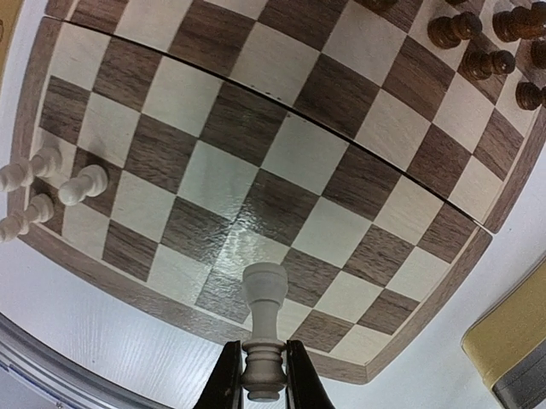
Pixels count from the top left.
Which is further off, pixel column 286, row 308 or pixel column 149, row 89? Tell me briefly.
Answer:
Pixel column 286, row 308, it's more distant.
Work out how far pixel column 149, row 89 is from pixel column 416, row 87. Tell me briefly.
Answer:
Looks like 12.2 cm.
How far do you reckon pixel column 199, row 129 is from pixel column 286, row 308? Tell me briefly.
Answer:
Best guess: 10.7 cm.
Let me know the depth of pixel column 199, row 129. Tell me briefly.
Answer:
About 12.5 cm from the camera.
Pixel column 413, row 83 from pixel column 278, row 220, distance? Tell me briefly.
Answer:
They're about 9.1 cm apart.
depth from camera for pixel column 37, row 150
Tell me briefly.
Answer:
About 12.9 cm.
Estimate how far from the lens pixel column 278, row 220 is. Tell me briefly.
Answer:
It's about 14.0 cm away.
